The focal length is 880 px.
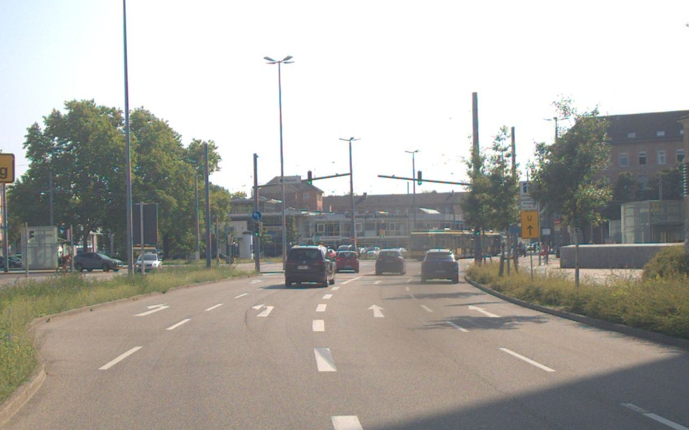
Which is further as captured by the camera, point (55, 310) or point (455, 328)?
point (55, 310)

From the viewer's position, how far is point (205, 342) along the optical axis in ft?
49.5

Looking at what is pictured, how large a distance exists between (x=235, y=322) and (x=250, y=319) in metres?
0.79

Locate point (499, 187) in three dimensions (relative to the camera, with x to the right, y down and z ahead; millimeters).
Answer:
(6226, -1046, 35468)

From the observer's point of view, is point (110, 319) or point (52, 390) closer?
point (52, 390)

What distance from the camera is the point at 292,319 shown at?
66.8 ft

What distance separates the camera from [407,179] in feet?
181

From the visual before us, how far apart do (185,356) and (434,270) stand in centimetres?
2921

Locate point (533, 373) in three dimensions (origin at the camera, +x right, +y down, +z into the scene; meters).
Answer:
(2.43, 1.95, 11.34)

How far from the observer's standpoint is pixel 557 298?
2452 centimetres

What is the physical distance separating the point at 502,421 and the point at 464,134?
40.0m

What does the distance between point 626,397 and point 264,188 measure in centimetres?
4596

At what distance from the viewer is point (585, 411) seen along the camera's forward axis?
28.3ft

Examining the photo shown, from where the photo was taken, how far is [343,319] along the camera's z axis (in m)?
20.4

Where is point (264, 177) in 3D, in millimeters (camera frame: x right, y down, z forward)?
(-4994, -2240, 54698)

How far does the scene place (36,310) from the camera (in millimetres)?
18633

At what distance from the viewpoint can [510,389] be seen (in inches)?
396

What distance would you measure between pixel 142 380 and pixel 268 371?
1768mm

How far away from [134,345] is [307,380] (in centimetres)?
494

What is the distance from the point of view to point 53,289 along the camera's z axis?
2201cm

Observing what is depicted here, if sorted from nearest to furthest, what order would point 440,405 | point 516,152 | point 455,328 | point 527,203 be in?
point 440,405 < point 455,328 < point 527,203 < point 516,152

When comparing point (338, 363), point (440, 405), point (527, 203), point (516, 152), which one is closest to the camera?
point (440, 405)

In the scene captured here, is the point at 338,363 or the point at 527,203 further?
the point at 527,203
